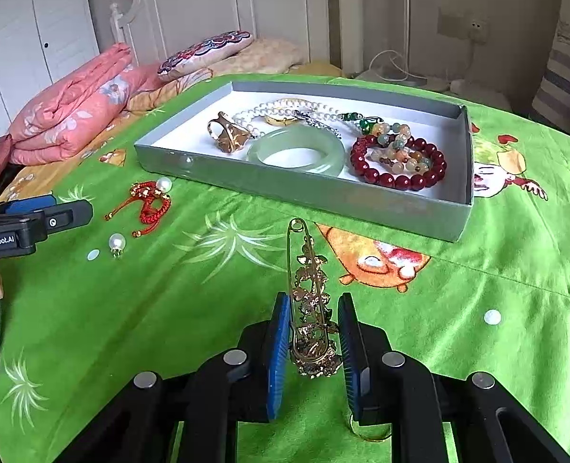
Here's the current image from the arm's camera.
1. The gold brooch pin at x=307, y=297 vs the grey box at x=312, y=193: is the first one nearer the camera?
yes
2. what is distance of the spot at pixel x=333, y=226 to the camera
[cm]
18.5
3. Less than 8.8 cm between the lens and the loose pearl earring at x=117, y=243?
no
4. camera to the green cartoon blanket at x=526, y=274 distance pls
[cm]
13.2
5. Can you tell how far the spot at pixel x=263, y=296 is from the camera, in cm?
15.7
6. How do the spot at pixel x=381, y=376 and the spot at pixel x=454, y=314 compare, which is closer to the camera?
spot at pixel x=381, y=376
